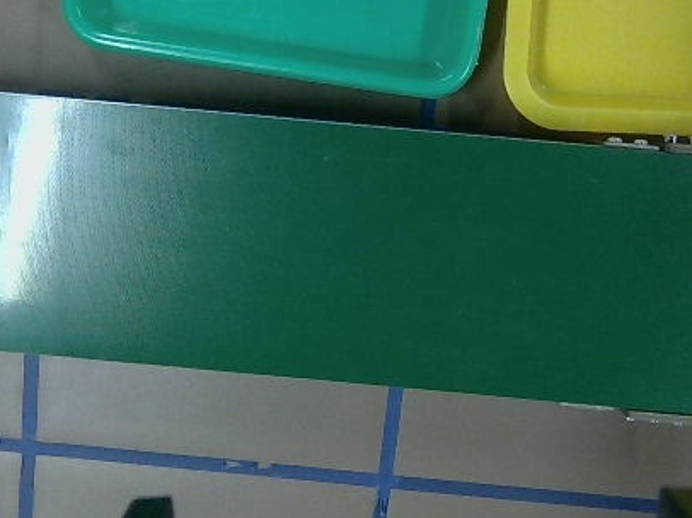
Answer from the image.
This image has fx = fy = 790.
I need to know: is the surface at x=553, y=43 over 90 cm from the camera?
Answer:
no
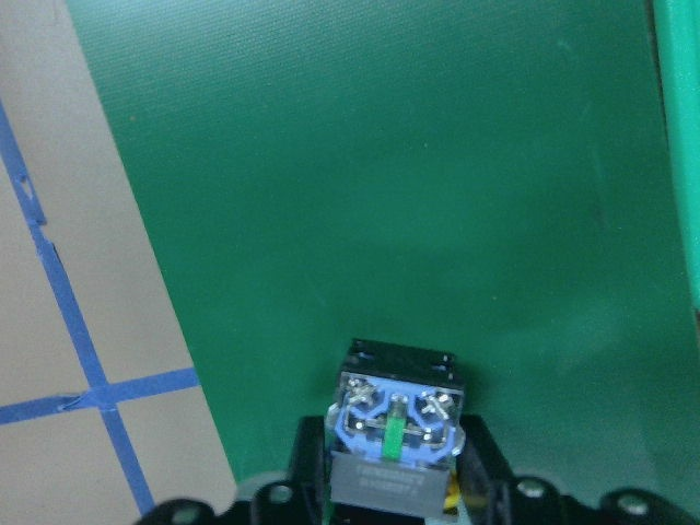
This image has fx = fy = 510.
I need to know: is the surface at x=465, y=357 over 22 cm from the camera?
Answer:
no
